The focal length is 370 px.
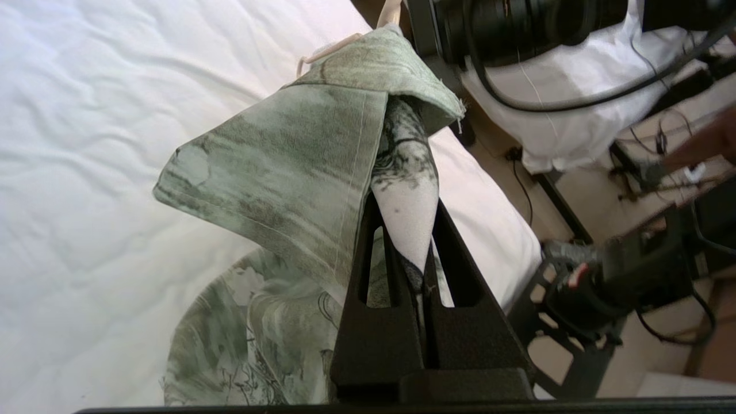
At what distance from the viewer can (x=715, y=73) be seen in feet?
3.873

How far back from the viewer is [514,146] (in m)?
1.509

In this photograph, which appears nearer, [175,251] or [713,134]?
[175,251]

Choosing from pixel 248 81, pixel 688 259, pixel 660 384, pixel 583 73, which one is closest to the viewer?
pixel 688 259

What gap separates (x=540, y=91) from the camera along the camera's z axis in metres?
1.010

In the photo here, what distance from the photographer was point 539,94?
1.015m

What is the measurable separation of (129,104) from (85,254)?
18.4 cm

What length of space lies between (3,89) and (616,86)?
120.1cm

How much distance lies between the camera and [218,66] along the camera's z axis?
0.501m

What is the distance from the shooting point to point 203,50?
0.498 meters

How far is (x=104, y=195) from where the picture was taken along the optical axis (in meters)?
0.420

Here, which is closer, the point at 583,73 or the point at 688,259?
the point at 688,259

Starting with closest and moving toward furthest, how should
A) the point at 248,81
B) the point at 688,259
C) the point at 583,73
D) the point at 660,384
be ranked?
1. the point at 688,259
2. the point at 248,81
3. the point at 583,73
4. the point at 660,384

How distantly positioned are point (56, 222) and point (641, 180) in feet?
7.267

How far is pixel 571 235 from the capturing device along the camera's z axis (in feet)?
5.011

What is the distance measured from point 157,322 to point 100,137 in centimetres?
22.6

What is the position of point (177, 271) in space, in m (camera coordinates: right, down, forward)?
(-0.221, 0.068, 0.429)

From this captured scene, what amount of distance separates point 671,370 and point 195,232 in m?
1.915

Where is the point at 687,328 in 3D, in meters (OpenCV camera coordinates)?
(1.407, 0.507, 1.632)

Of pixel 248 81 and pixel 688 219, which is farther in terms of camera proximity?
pixel 248 81

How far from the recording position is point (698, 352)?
1527mm

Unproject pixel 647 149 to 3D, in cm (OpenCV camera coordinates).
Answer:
(143.5, -33.0, 190.4)

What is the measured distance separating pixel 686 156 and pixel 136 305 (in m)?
2.117
